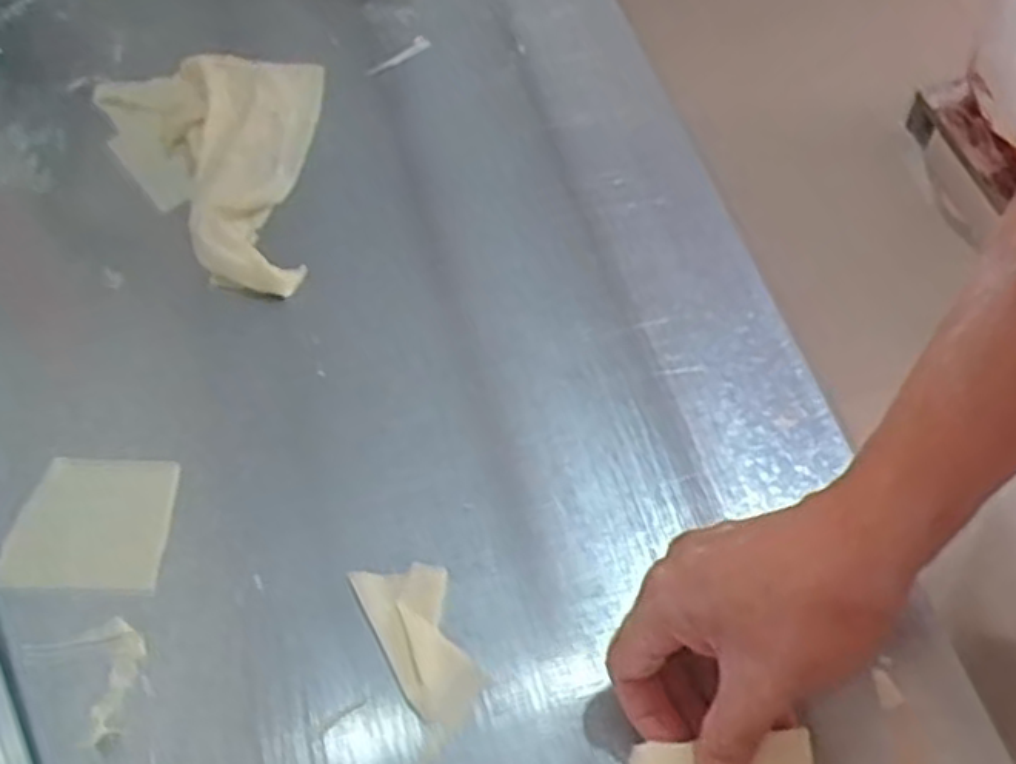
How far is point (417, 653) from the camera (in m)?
0.49
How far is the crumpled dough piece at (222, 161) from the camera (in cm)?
65.6
